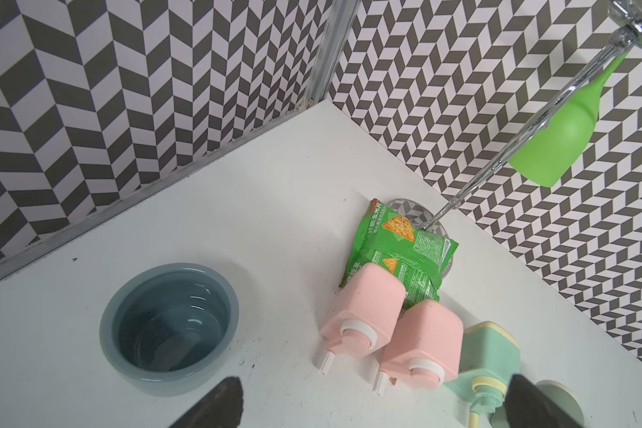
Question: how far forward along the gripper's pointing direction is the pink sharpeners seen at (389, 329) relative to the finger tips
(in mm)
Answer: It's 124 millimeters.

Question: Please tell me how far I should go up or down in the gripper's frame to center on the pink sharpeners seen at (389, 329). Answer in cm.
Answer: Move 10.2 centimeters down.

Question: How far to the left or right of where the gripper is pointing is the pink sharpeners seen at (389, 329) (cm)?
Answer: That's 2.7 centimeters right.

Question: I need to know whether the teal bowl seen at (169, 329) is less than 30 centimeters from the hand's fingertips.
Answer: yes

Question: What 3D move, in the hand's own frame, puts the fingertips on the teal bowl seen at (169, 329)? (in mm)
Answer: Shift 163 millimeters left, 85 millimeters down and 106 millimeters forward.

